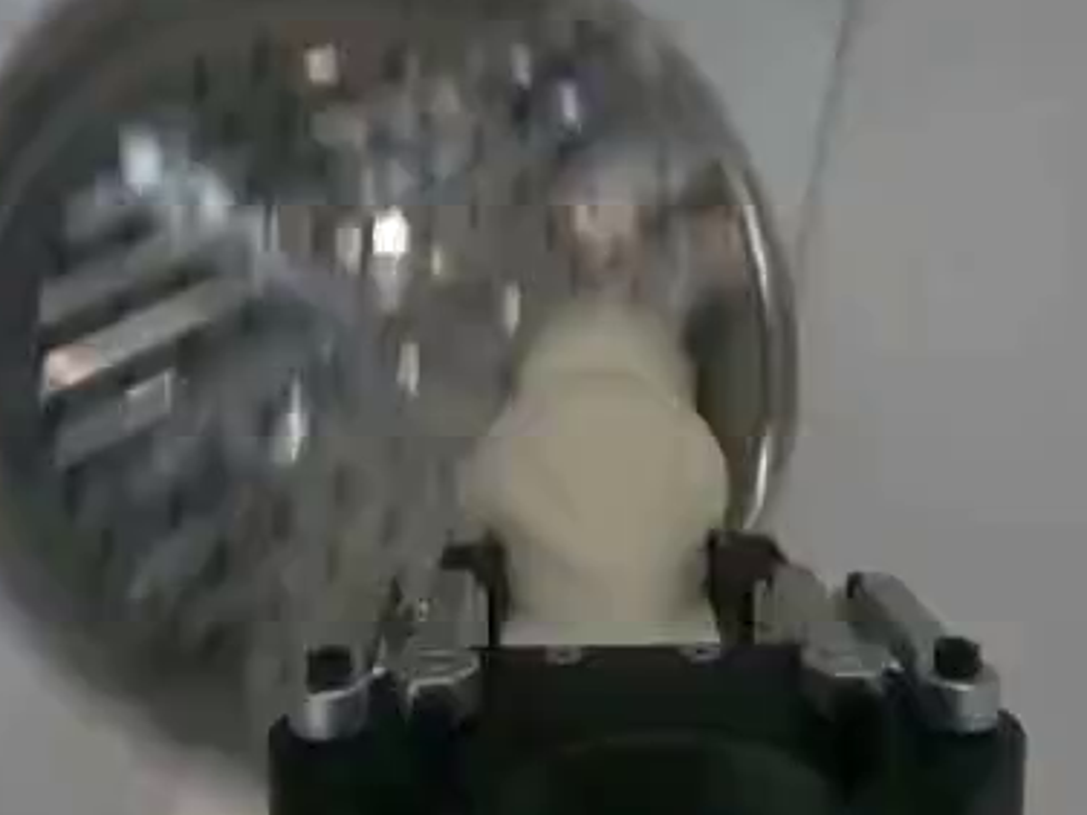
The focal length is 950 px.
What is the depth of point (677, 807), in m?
0.103
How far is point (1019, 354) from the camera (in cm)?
47.8
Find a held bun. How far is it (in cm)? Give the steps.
Location: (596, 484)
Endpoints: (472, 472), (727, 472)
Apparent size = 727 - 472 = 255 px
True size ≈ 5.7 cm
Distance from the camera = focal length · true size / apparent size = 950 · 5.7 / 255 = 21.2 cm
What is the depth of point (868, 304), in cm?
59.3
